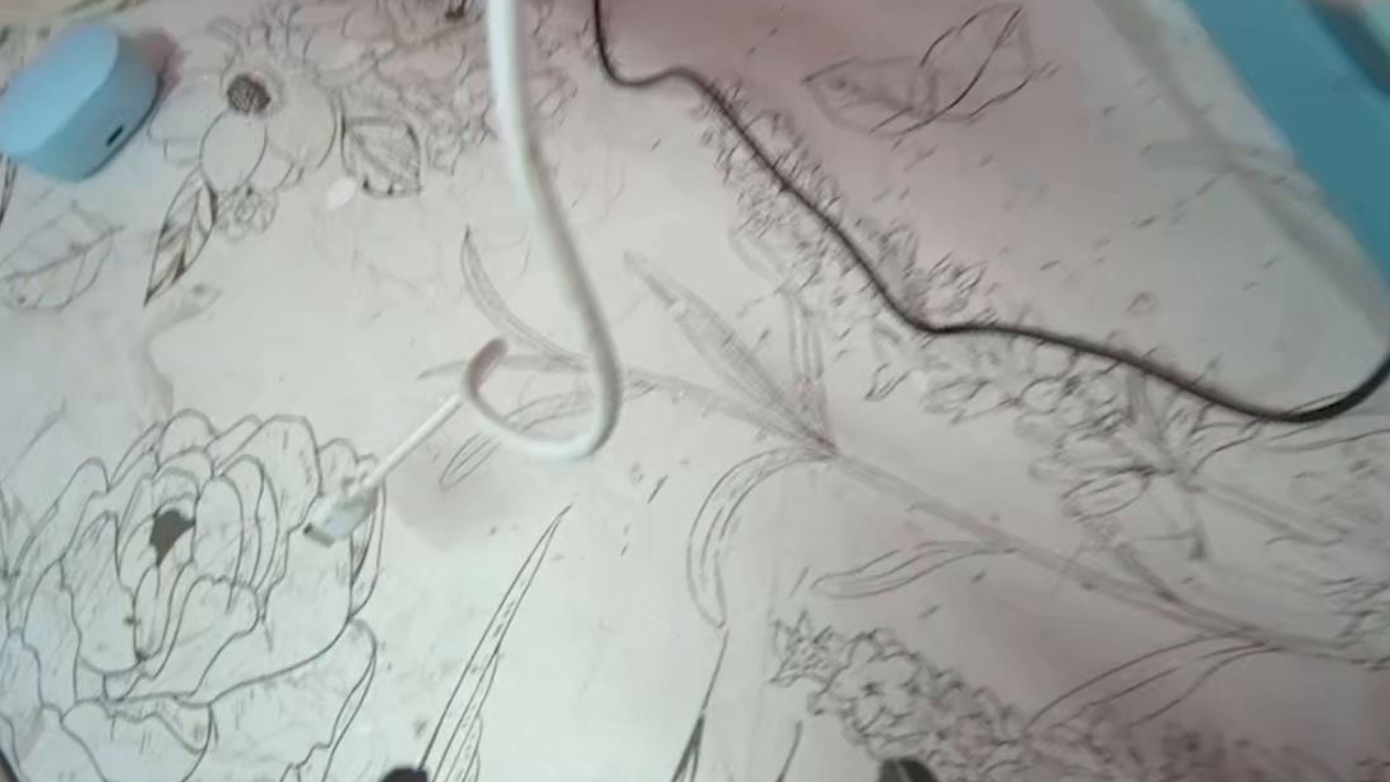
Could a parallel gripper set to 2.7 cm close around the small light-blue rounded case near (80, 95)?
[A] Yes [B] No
[B]
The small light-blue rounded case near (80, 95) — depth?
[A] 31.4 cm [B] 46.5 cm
[A]
